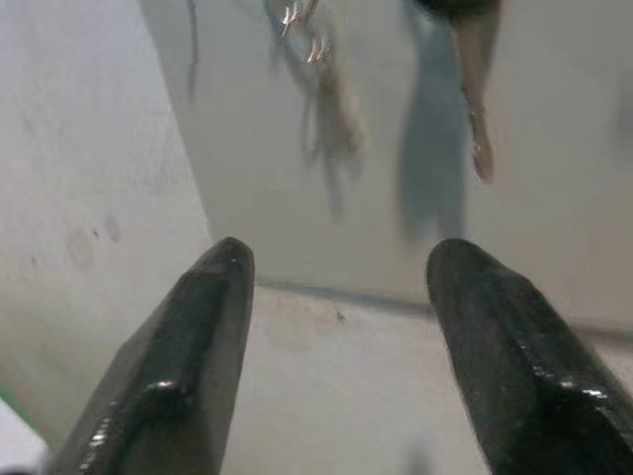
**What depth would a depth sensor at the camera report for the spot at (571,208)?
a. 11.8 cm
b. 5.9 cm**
a.

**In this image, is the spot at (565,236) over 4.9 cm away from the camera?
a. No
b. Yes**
b.

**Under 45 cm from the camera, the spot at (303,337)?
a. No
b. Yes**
b.

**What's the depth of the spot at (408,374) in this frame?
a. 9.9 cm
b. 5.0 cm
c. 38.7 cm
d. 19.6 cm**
d.

